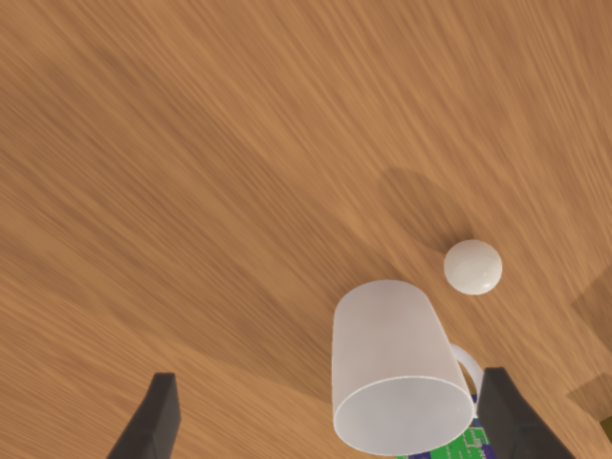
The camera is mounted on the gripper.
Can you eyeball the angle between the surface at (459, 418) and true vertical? 1 degree
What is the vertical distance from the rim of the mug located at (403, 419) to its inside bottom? 9.2 centimetres
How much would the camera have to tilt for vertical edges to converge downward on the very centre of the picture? 36 degrees
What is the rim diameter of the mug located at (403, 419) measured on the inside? 9.3 centimetres
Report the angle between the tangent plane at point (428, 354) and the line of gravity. 2 degrees
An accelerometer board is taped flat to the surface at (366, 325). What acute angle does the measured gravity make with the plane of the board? 4 degrees
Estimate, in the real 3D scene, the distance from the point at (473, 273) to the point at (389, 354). 8.1 centimetres
